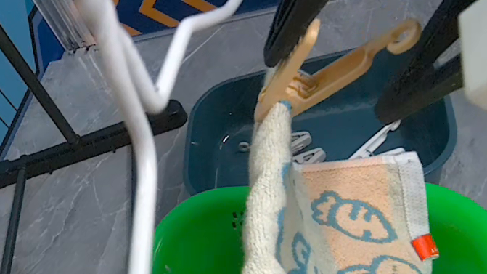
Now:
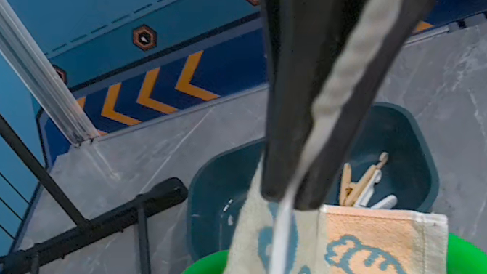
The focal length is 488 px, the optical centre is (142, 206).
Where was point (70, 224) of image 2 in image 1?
[59, 137]
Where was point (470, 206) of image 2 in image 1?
[481, 165]
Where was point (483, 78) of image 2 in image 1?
out of view
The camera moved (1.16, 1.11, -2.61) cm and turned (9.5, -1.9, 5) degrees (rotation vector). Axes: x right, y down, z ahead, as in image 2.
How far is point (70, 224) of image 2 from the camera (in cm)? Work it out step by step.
In image 1: (59, 137)
Lens distortion: small, but non-square pixels can throw off triangulation
Estimated depth: about 79.2 cm
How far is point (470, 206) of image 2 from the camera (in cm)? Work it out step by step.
In image 1: (481, 165)
Lens distortion: small
With the camera's turn undone = (481, 165) rotated by (-9.5, 1.9, -5) degrees = (502, 215)
Disparity in x = 502 - 470 = 32 px
Pixels from centre = 502 - 142 = 360 px
Depth = (focal length * move right - pixels from centre * move ahead) / disparity = (488 * 1.16 - 360 * (-2.61)) / 32 = (566.08 - (-939.6)) / 32 = 1505.68 / 32 = 47.1 cm
